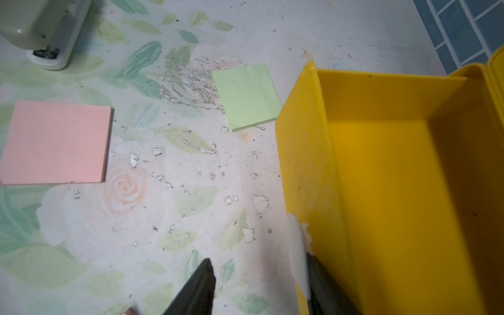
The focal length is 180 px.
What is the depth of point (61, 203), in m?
0.17
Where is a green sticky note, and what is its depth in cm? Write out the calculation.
Position in the image: (247, 96)
Edges: (238, 67), (258, 124)
Size in the image = √((258 − 238)² + (124 − 67)²) = 60 px
Actual size ≈ 8.4 cm
Depth = focal length × actual size ÷ size in the image = 180 × 8.4 ÷ 60 = 25.2 cm
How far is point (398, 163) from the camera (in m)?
0.16
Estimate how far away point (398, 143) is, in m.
0.17
